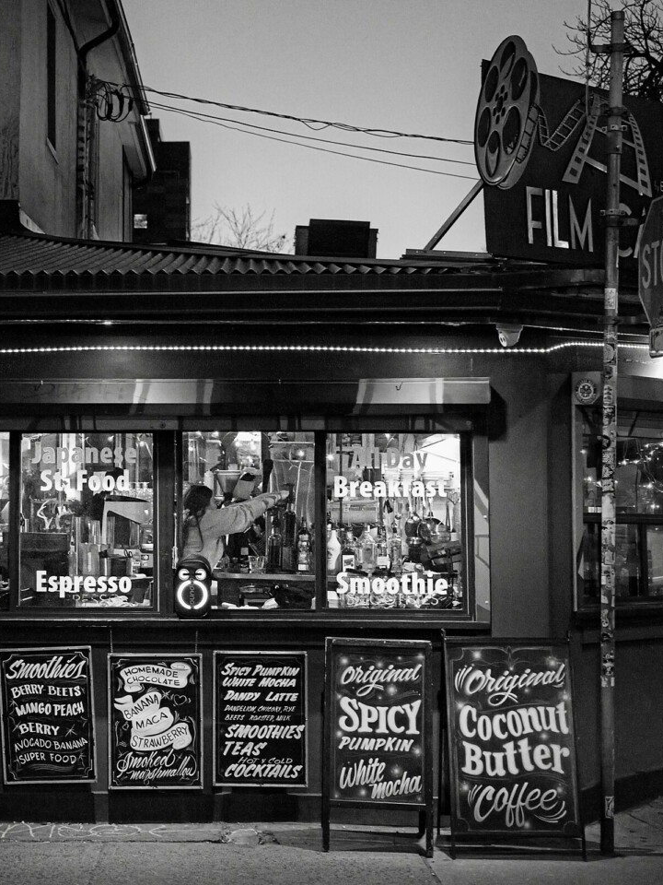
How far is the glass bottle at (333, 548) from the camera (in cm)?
711.7
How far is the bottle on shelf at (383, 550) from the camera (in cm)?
714.1
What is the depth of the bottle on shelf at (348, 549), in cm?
712.9
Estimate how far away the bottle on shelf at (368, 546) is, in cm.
714.1
